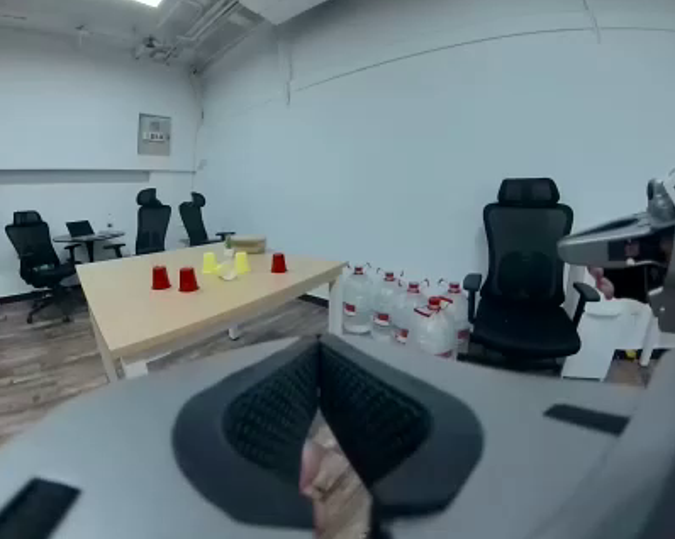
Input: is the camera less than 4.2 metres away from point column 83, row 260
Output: Yes
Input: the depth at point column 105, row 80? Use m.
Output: 1.73
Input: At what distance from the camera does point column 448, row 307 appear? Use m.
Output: 1.37
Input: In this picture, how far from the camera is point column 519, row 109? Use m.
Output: 1.23
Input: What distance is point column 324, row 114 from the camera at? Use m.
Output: 1.93
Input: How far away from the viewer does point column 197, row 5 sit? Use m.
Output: 1.44
